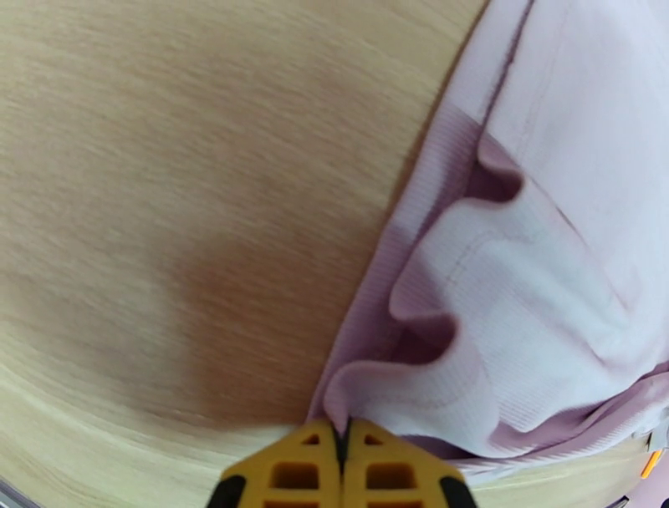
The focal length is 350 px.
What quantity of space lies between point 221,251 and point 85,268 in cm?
3.8

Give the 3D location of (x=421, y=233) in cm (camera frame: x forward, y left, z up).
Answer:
(9.1, -2.1, 0.7)

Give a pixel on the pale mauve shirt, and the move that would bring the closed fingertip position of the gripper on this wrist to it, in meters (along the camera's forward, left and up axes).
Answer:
(534,276), offset (0.011, -0.060, 0.043)

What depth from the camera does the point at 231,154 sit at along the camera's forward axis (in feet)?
0.247

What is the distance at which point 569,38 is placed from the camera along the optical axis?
0.091 m

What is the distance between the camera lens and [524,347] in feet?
0.358

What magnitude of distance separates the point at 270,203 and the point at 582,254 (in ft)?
0.360

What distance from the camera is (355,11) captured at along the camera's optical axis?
0.240ft

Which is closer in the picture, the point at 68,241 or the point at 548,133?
the point at 68,241

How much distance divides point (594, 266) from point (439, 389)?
86 millimetres

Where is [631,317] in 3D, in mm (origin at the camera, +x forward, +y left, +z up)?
(133, -155, -30)

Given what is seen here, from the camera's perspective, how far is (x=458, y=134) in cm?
8.8

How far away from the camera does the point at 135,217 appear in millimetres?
72

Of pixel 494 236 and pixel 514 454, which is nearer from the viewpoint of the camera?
pixel 494 236

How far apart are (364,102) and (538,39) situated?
0.075 metres

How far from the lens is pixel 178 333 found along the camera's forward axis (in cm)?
8.1

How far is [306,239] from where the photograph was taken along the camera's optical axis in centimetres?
8.4

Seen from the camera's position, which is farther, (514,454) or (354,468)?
(514,454)
